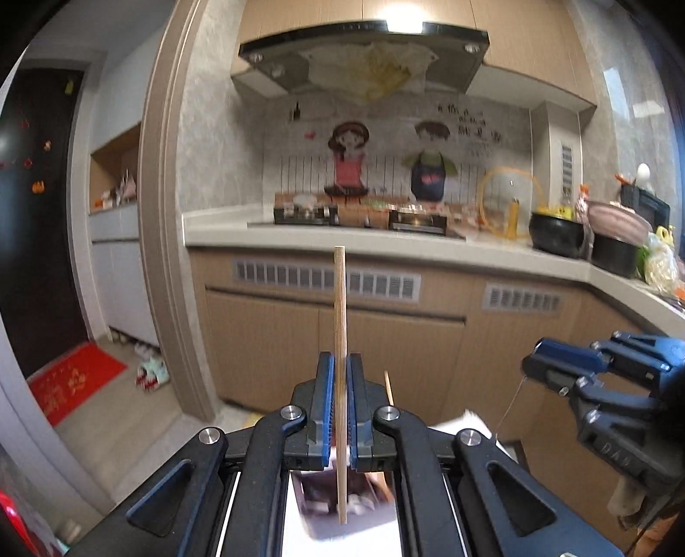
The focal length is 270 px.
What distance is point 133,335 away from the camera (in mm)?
1372

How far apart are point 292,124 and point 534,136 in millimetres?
1236

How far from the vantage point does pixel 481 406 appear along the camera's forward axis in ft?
2.55

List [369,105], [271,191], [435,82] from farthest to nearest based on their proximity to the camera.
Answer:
[271,191] > [369,105] > [435,82]

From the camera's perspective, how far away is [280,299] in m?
0.83

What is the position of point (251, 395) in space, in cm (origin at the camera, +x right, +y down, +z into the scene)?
(-38.7, 48.9, 100.1)

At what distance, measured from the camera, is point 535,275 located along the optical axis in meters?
0.62

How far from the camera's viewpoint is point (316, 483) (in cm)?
27.3

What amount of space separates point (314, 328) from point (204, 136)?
0.83 meters

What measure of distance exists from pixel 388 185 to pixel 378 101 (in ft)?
1.45

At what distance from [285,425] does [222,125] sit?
3.915ft

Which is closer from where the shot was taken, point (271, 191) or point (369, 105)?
point (369, 105)

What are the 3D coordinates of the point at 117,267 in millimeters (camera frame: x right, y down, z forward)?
(-1403, -92, 1227)

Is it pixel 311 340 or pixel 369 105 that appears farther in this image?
pixel 369 105

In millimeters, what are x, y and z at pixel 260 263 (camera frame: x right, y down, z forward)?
(-256, -47, 808)

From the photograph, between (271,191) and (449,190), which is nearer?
(449,190)

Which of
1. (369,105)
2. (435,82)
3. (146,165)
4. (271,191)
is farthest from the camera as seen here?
(271,191)

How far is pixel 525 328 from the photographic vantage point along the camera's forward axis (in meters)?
0.67

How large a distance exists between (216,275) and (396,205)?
0.85 meters

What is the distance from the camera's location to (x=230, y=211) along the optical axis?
1082 millimetres

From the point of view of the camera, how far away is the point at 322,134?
1.20 meters

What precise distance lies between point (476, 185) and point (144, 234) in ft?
4.61

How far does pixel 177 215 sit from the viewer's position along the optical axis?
0.78 metres
